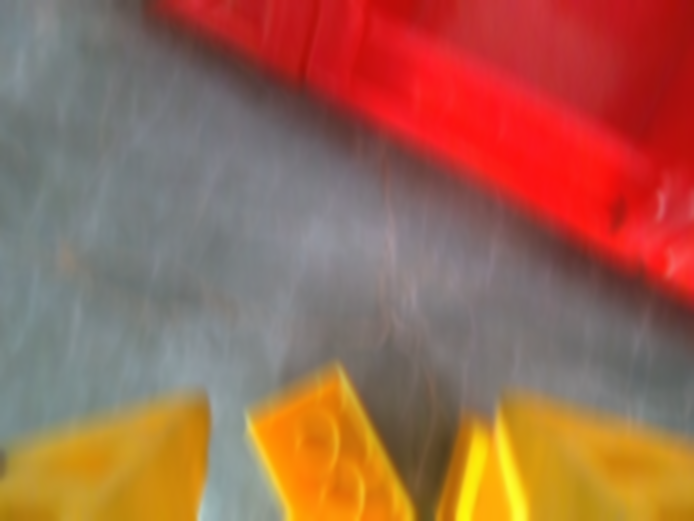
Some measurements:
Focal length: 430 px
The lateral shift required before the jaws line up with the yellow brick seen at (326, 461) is 0.8 centimeters left.
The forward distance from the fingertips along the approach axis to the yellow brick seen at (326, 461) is 1.6 centimeters.
